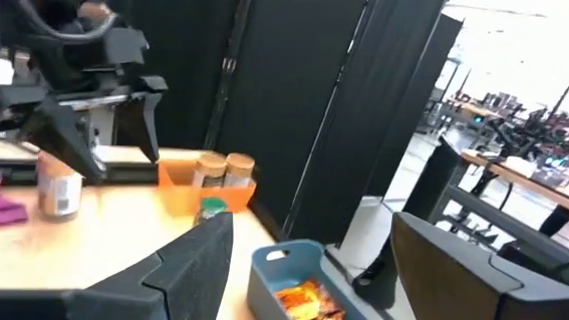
Prompt: Quick sanity check: the spot at column 339, row 95 more than 3 metres out from the camera?
Response: No

Prompt: What is the depth value of the spot at column 416, row 11? Answer in metres. Round it. Answer in a sentence.
Response: The range from the camera to the spot at column 416, row 11 is 1.7 metres.

Prompt: Need the camera-distance difference: the spot at column 382, row 221 minus the spot at column 363, row 184. Answer in metres. Round it. Answer in a sentence.
Response: Subtracting the depth of the spot at column 363, row 184 from that of the spot at column 382, row 221 gives 0.8 metres.

Prompt: I need to know: is the spot at column 102, row 193 over 0.3 metres from the camera?
Response: Yes

